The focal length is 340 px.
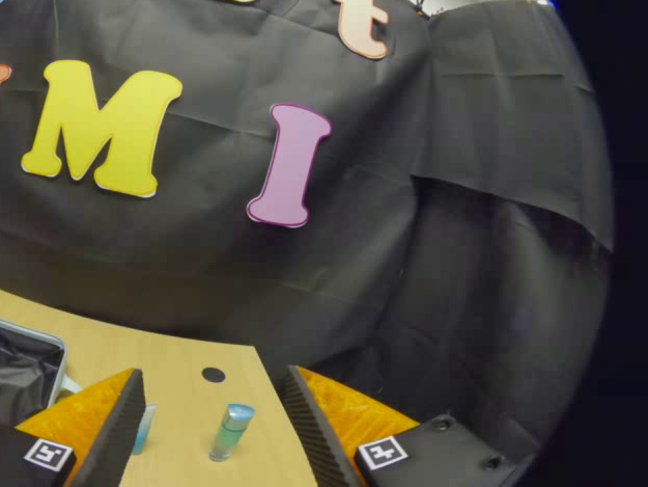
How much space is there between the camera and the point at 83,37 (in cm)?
52.5

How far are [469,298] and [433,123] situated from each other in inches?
23.20

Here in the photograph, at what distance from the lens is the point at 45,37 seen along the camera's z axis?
482mm

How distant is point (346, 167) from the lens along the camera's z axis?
0.89 m

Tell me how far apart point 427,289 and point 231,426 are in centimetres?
71.0

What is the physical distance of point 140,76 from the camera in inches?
24.09

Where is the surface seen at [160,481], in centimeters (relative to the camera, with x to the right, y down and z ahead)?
(-21.2, 42.5, 36.0)

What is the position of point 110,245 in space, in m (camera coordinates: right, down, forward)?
(-0.494, 0.002, 0.684)

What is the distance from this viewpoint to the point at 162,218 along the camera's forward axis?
711mm

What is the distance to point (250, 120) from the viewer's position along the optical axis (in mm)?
743

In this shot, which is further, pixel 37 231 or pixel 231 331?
pixel 231 331

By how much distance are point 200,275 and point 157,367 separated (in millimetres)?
277

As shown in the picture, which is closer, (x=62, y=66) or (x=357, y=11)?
(x=62, y=66)

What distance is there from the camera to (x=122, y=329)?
0.73 m

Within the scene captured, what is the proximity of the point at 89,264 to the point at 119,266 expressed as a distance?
0.08 metres

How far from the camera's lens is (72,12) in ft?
1.59

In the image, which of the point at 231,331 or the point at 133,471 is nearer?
the point at 133,471
